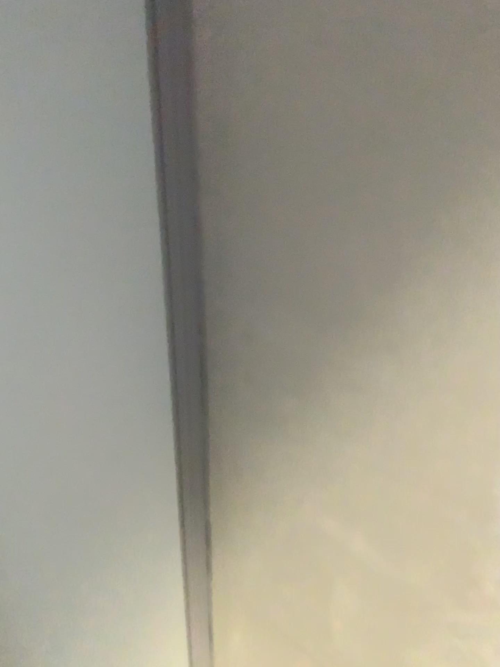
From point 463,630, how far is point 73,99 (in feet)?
1.89

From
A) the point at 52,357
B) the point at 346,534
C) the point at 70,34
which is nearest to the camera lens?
the point at 70,34

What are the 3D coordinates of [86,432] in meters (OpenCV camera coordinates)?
(-0.14, 0.09, 0.47)

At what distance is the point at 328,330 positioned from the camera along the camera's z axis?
1.71ft

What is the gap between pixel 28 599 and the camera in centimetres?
46

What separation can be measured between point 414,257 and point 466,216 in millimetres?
52

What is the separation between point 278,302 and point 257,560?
35cm

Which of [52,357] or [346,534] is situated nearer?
[52,357]

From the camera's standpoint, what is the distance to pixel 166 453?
1.97 ft

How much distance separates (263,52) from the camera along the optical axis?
0.47 meters

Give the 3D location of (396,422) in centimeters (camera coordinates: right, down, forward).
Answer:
(13, 9, 50)

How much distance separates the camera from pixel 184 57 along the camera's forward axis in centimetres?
47

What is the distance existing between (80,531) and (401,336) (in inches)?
13.0

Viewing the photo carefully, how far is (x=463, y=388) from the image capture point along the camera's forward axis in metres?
0.45

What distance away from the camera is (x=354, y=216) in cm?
47

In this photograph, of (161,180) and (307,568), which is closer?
(161,180)

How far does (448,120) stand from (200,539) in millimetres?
557

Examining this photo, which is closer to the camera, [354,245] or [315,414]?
[354,245]

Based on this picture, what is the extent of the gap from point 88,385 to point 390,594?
0.38 metres

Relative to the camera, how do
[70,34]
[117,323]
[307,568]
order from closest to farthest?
[70,34] < [117,323] < [307,568]

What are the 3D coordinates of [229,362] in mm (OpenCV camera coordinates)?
(-22, 40, 616)

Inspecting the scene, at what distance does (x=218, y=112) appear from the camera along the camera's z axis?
1.68ft

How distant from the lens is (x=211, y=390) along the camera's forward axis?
0.64 m
